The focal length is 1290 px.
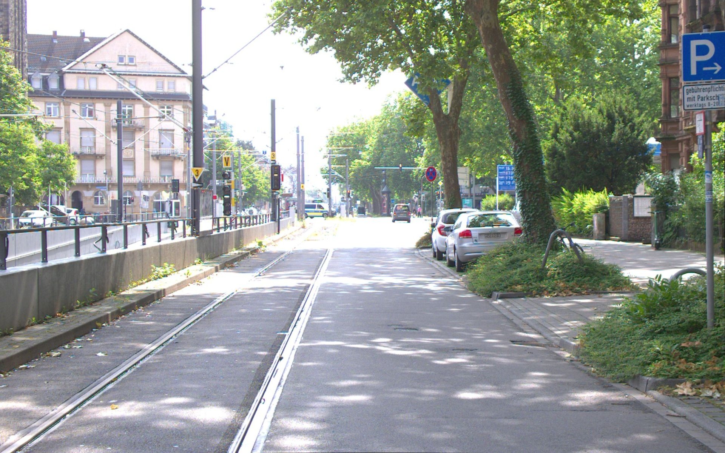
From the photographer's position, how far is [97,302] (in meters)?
18.2

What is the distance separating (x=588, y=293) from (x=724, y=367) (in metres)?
10.8

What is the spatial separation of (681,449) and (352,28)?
42.8 m

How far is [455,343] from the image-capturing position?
15.0 meters

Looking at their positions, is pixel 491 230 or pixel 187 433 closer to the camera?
pixel 187 433

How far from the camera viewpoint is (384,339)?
1519 cm

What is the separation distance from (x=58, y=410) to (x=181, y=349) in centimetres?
424

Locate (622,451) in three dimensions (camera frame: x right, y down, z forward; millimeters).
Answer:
(1683, 1464, 8299)

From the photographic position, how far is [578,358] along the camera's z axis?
1384 centimetres

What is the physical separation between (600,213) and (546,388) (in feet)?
138

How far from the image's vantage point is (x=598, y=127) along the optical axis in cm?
5925

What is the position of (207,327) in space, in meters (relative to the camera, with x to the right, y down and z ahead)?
(-1.95, 1.35, 16.56)

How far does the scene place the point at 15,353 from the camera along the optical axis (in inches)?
487

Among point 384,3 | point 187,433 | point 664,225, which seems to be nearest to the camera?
point 187,433

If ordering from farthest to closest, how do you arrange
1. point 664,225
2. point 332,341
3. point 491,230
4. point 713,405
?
1. point 664,225
2. point 491,230
3. point 332,341
4. point 713,405

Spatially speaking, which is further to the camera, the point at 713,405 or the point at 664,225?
the point at 664,225

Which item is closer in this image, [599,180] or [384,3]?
[384,3]

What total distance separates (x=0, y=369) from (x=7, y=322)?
86.9 inches

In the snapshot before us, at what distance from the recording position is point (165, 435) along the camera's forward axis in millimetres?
8617

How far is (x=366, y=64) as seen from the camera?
50495 millimetres

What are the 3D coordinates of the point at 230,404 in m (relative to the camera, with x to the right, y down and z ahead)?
(-1.01, 1.41, 10.05)

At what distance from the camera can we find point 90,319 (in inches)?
638

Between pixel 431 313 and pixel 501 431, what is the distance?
32.6ft
